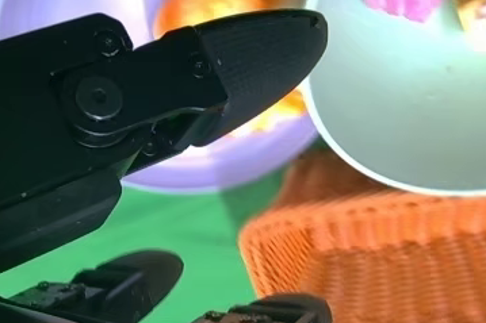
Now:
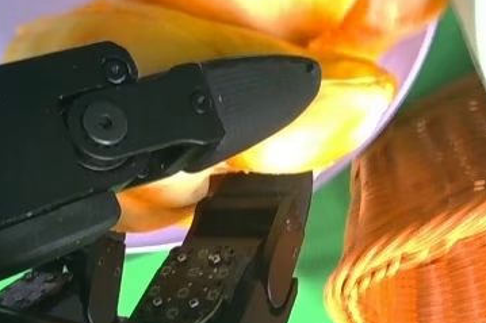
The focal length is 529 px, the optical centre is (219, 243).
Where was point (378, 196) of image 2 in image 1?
[288, 188]
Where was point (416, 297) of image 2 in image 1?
[319, 285]
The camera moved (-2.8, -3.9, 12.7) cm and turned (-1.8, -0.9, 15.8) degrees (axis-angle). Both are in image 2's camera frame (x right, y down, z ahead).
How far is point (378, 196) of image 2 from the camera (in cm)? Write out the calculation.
Match in image 1: (288, 188)
Lens distortion: small
With the camera's turn undone = (288, 188) rotated by (1.8, 0.9, -15.8) degrees = (277, 153)
Parallax in x = 277 - 378 = -101 px
Pixels from centre = 277 - 219 = 58 px
Depth = (focal length * move right - pixels from centre * move ahead) / parallax = (529 * (-2.8) - 58 * 12.7) / (-101) = (-1481.2 - 736.6) / (-101) = -2217.8 / (-101) = 22.0 cm
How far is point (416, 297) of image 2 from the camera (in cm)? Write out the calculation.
Match in image 1: (319, 285)
Lens distortion: small
With the camera's turn undone = (319, 285) rotated by (1.8, 0.9, -15.8) degrees = (333, 239)
Parallax in x = 333 - 416 = -83 px
Pixels from centre = 333 - 219 = 114 px
Depth = (focal length * move right - pixels from centre * move ahead) / parallax = (529 * (-2.8) - 114 * 12.7) / (-83) = (-1481.2 - 1447.8) / (-83) = -2929 / (-83) = 35.3 cm
